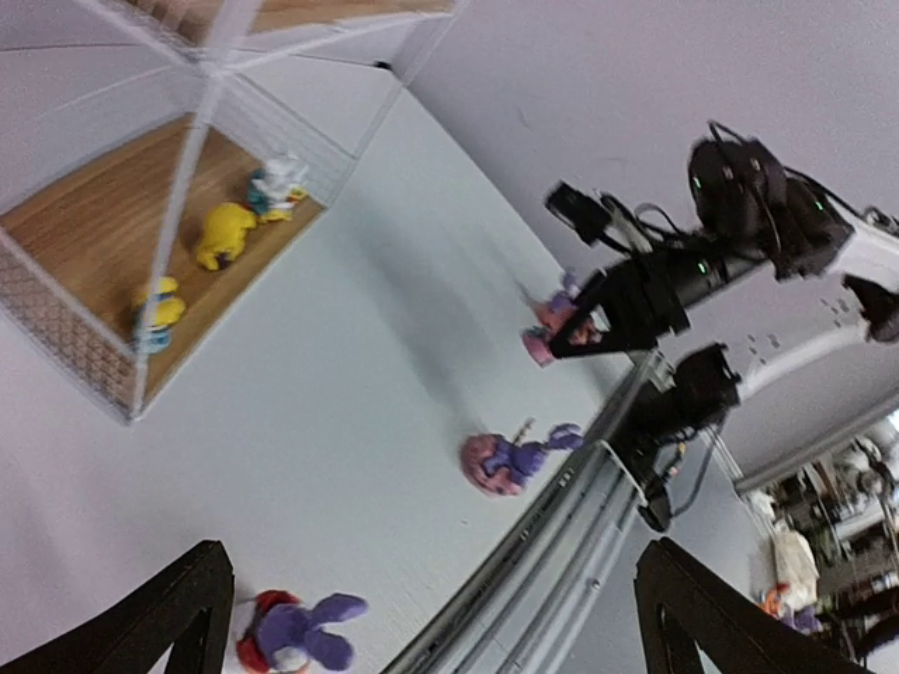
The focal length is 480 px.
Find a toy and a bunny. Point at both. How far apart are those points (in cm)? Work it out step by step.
Toy: at (497, 464), depth ≈ 39.5 cm
Bunny: at (285, 638), depth ≈ 18.3 cm
Difference across the image ≈ 12.6 cm
Depth difference = 39.5 - 18.3 = 21.2 cm
Total distance = √(difference across the image² + depth difference²) = √(12.6² + 21.2²) = 24.7 cm
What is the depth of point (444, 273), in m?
0.550
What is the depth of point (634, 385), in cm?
64.7
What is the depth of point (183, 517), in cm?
24.9
